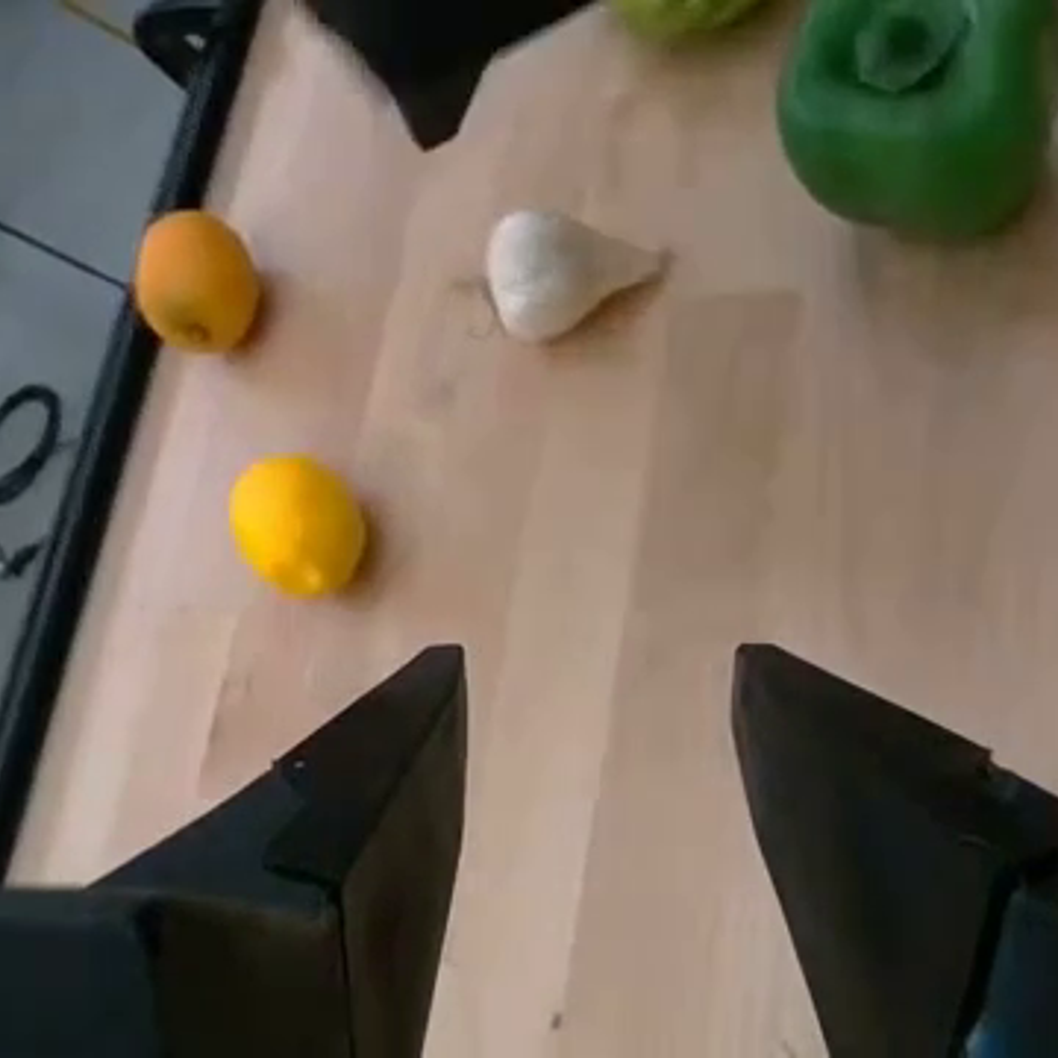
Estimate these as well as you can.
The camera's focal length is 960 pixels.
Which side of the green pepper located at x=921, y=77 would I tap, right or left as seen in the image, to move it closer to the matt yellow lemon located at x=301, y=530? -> right
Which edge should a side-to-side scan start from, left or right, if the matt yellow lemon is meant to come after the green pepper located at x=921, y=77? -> right
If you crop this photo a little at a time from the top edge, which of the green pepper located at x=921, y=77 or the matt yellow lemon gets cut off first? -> the green pepper
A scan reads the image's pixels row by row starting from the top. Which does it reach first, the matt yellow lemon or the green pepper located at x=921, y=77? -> the green pepper
